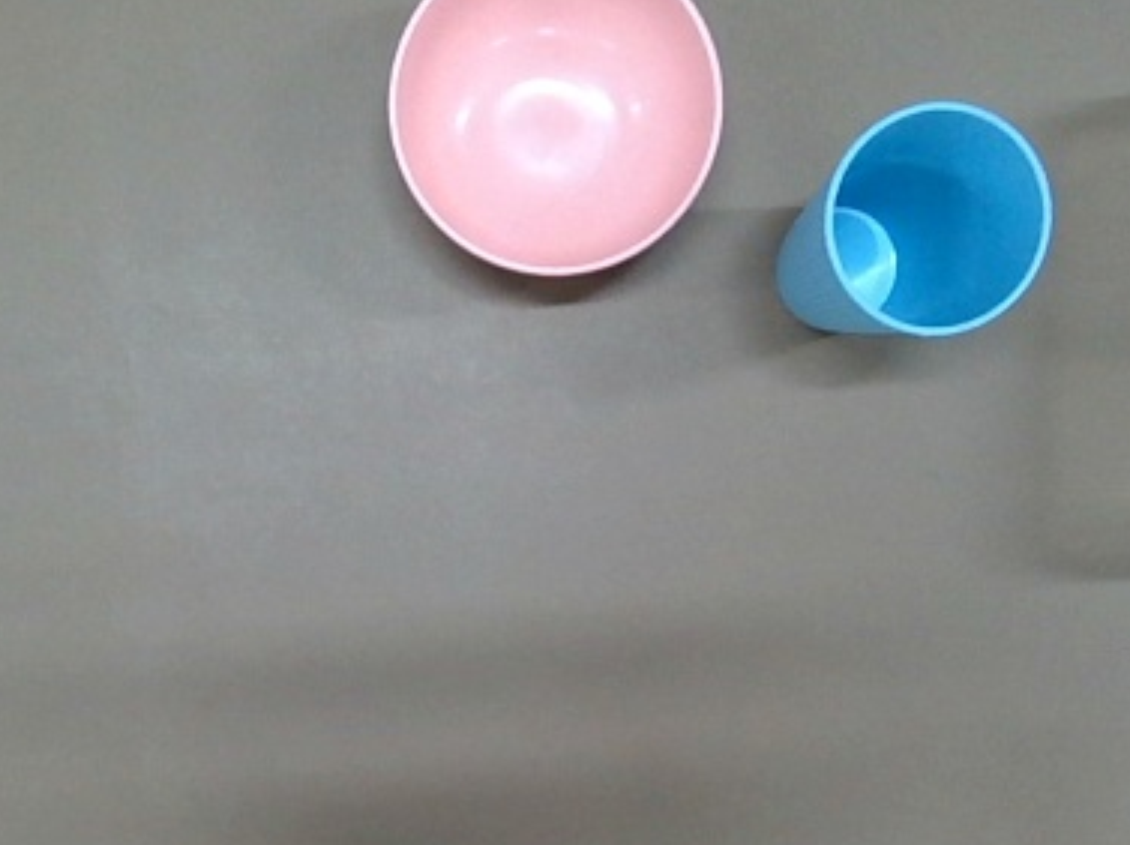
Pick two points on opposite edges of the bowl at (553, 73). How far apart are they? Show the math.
Real size: about 13.4 cm
Edge pixels: (391, 103), (720, 103)
Size in the image = 720 - 391 = 329 px
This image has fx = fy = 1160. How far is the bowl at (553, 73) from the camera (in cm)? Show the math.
Distance from the camera = focal length * real size / size in the image = 1160 * 13.4 / 329 = 47.2 cm
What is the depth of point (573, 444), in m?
0.53
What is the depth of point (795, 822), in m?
0.55
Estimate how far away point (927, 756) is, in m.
0.55
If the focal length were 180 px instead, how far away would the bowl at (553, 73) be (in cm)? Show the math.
Distance from the camera = focal length * real size / size in the image = 180 * 13.4 / 329 = 7.3 cm
